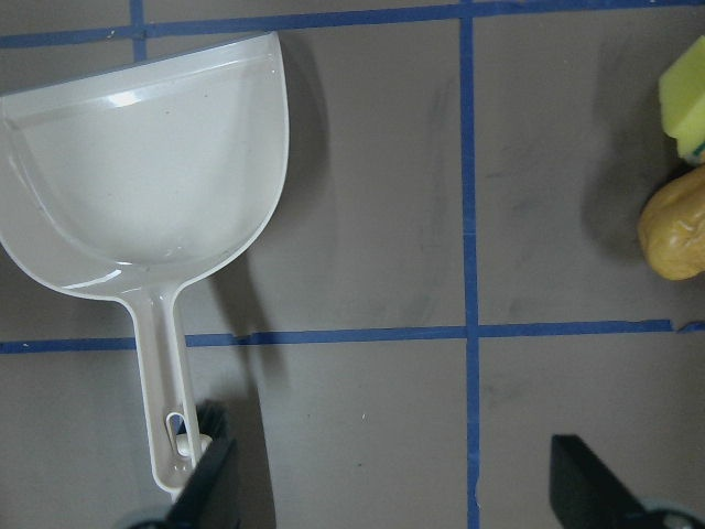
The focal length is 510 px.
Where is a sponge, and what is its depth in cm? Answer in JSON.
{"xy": [690, 105], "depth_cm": 33.2}
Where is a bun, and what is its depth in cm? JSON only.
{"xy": [673, 226], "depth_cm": 34.3}
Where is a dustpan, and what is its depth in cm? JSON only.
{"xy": [142, 177], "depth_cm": 39.6}
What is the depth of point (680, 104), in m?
0.34
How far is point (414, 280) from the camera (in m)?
0.40
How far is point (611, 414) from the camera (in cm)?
40.7
